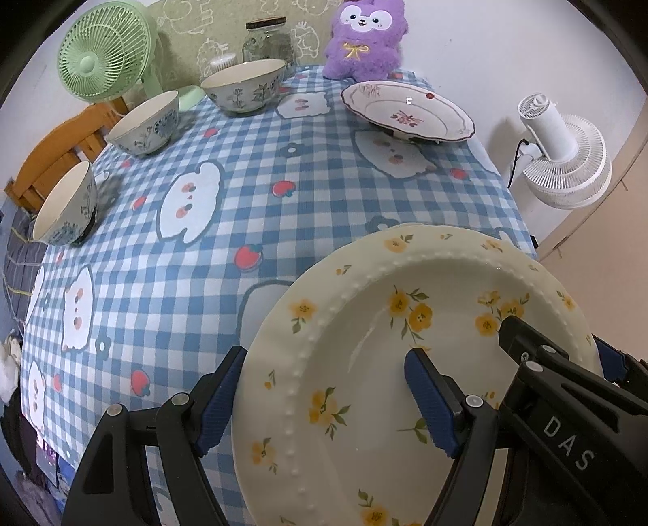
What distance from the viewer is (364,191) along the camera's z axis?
0.715ft

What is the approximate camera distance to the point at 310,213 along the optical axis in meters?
0.208

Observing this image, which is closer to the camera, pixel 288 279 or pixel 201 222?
pixel 288 279

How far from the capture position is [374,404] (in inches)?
4.60

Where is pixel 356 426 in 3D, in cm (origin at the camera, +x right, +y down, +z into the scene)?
(1.5, 7.2, 11.0)

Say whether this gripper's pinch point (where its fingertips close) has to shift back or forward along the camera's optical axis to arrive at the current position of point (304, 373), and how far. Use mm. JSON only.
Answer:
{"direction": "back", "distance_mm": 32}

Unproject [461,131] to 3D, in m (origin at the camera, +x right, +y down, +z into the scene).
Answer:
(0.166, -0.188, 0.233)

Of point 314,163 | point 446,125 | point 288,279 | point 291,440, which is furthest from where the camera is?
point 446,125

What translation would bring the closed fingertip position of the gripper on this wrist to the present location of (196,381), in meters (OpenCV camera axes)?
(-0.094, 0.037, 0.021)

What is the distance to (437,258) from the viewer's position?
0.121 metres

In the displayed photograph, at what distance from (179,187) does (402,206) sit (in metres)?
0.240

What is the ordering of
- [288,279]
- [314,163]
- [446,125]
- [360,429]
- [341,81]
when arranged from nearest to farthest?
[360,429] → [288,279] → [314,163] → [446,125] → [341,81]

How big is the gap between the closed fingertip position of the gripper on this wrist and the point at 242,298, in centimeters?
8.1

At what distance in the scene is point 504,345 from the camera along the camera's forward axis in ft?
0.357

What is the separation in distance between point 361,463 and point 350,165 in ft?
0.819

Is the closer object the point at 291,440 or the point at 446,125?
the point at 291,440

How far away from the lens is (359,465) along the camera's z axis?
10.1cm

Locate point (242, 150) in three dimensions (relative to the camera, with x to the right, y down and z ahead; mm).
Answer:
(-100, -157, 253)

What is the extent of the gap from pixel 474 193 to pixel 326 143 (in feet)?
0.569

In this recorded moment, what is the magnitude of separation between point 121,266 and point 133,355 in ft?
0.328

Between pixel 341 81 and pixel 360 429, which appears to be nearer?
pixel 360 429

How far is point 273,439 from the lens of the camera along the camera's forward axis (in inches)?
3.27

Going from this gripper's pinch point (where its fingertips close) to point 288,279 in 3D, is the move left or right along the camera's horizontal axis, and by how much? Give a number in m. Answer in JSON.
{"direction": "left", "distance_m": 0.028}

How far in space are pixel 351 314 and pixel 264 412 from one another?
5.9 cm

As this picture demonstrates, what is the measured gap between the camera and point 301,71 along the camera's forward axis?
0.369 metres

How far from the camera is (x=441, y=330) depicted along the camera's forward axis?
12.9 centimetres

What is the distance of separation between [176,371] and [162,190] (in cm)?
21.0
